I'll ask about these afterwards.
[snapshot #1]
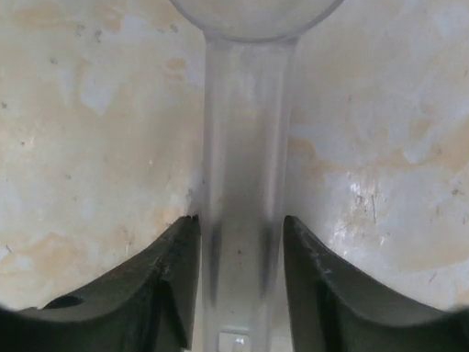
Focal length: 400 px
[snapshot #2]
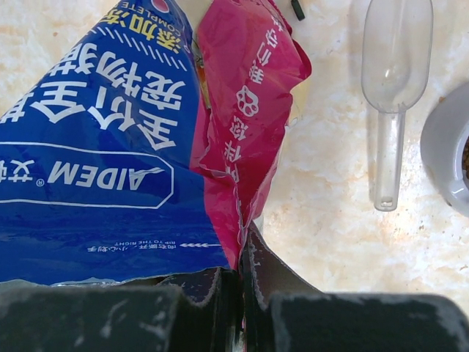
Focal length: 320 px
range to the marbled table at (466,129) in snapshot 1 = 142 millimeters
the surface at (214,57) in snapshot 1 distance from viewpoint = 142 millimeters
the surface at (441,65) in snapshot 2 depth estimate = 315 millimeters
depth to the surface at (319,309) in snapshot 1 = 79 millimeters
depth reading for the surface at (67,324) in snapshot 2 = 32 millimeters
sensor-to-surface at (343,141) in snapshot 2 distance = 360 millimeters
